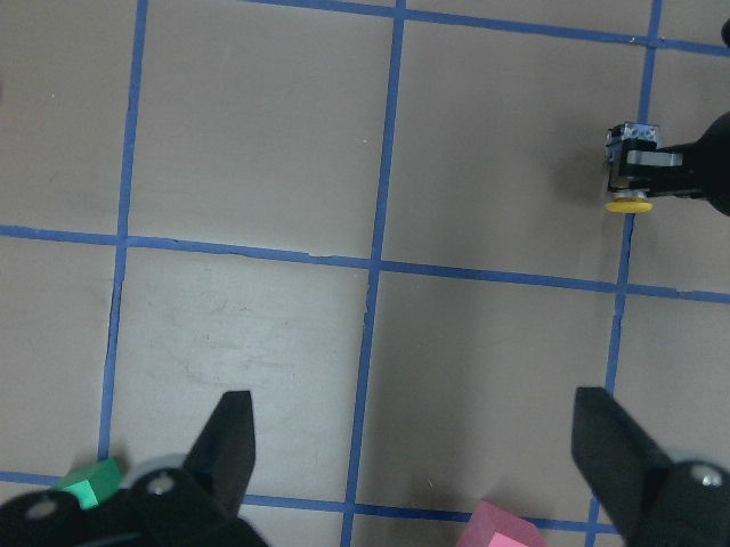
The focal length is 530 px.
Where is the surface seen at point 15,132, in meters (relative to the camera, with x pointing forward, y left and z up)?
(0.492, 0.333, 0.129)

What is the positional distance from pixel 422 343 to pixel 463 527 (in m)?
0.18

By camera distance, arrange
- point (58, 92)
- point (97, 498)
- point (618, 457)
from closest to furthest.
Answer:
1. point (618, 457)
2. point (97, 498)
3. point (58, 92)

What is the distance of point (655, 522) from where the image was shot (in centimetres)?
8.2

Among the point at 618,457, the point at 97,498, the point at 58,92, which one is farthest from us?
the point at 58,92

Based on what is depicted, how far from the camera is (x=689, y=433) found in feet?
1.71

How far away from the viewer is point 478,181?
19.92 inches

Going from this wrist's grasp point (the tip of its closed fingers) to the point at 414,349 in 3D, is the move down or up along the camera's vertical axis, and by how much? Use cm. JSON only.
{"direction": "down", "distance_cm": 3.6}

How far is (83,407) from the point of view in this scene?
1.655ft

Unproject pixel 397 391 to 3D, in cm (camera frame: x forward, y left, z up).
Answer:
(51.2, -2.2, -11.5)

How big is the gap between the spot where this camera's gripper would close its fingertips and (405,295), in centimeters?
35.0

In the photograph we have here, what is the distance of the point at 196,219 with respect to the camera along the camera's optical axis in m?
0.50

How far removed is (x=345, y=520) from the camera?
515mm

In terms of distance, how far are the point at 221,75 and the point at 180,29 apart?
0.06 meters

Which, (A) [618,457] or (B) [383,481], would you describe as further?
(B) [383,481]

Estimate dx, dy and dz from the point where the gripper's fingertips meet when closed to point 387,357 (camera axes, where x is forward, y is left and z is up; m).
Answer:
(0.351, -0.001, -0.043)

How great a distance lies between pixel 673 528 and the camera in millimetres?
80

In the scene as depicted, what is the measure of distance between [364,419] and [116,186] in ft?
1.05

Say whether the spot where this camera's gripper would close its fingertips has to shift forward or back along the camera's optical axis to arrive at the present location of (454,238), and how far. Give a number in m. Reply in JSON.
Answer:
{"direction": "forward", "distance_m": 0.348}

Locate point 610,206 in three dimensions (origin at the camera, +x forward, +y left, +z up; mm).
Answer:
(491, -218, 60)

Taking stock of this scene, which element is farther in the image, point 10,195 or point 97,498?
point 10,195

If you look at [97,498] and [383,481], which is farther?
[383,481]

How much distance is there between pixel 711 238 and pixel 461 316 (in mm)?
254

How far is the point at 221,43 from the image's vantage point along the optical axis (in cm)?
49.4

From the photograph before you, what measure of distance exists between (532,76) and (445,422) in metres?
0.34

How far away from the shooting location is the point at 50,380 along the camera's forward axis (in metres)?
0.50

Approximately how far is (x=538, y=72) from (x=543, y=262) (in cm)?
18.0
